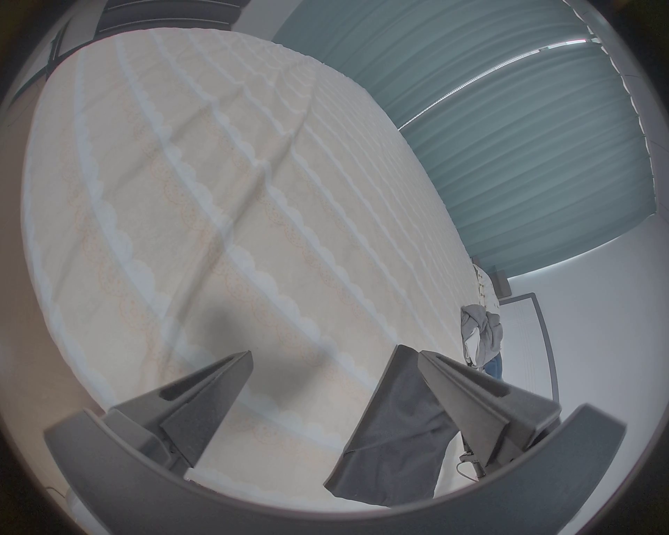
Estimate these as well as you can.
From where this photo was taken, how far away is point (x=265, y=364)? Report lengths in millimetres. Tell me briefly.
The camera's distance to point (x=265, y=364) comes out to 127 mm.
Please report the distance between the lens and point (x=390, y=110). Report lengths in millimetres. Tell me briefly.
Point (x=390, y=110) lies at roughly 1114 mm from the camera.
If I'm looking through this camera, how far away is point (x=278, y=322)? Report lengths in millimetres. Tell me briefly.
The camera sees point (x=278, y=322) at a depth of 146 mm.
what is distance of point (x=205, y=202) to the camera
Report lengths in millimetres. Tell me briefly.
The camera is separated from point (x=205, y=202) by 128 mm.
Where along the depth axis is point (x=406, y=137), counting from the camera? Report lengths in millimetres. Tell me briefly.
The distance from the camera to point (x=406, y=137) is 1198 mm.
